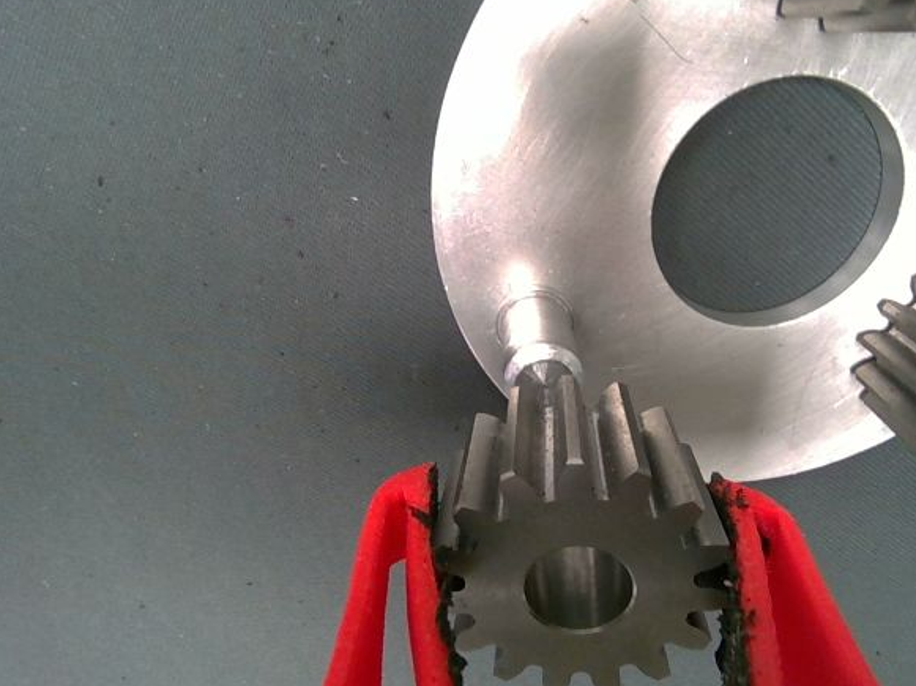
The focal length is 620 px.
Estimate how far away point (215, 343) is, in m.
0.142
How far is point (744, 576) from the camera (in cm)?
7.4
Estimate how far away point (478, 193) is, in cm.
12.3
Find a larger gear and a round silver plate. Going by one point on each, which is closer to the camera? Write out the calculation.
Larger gear: pixel (580, 532), depth ≈ 7.9 cm
Round silver plate: pixel (595, 60), depth ≈ 11.2 cm
Compare the depths: 7.9 < 11.2
Closer to the camera: larger gear
